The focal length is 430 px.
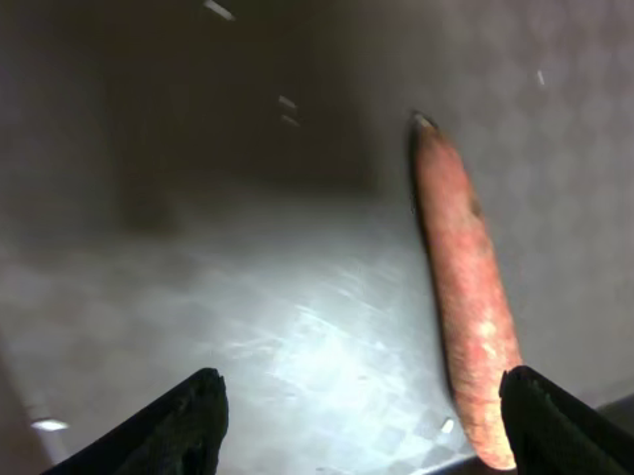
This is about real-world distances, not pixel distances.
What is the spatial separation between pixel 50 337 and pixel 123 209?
0.047 m

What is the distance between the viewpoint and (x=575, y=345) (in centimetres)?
17.1

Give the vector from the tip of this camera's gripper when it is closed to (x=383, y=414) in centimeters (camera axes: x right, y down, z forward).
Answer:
(1.7, 3.6, 7.1)

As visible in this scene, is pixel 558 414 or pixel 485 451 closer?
pixel 558 414

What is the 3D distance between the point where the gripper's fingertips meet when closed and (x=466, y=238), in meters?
0.065

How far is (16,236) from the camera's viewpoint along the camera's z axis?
0.135m

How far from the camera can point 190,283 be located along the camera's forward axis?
0.475ft

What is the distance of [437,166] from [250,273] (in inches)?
2.79

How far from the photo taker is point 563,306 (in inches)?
6.53

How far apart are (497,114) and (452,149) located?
1.05 inches

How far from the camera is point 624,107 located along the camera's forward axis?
151 mm

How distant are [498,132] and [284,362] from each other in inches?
4.41

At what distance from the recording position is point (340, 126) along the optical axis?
5.50 inches

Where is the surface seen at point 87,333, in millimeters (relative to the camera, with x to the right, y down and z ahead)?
(-72, 31, 144)

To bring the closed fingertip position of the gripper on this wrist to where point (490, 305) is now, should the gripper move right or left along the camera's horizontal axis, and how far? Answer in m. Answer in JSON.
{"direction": "right", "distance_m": 0.048}

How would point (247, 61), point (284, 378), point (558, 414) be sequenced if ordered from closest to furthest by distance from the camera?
point (558, 414) < point (247, 61) < point (284, 378)

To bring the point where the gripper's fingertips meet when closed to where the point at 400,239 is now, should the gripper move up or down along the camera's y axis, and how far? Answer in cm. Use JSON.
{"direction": "up", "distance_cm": 3.3}

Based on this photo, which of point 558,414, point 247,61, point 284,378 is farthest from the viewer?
point 284,378

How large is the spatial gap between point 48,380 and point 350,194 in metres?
0.115

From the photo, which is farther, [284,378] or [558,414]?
[284,378]

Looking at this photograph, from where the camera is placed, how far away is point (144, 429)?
0.068m

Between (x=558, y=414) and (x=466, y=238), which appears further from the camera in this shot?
(x=466, y=238)

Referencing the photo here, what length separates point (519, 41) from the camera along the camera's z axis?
0.462 feet

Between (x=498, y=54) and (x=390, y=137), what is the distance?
0.156 ft

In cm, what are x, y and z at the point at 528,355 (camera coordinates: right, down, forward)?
(8.8, 4.9, 16.9)

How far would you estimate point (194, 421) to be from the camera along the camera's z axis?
81 mm

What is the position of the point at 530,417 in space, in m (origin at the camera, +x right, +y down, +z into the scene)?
(0.040, 0.034, 0.077)
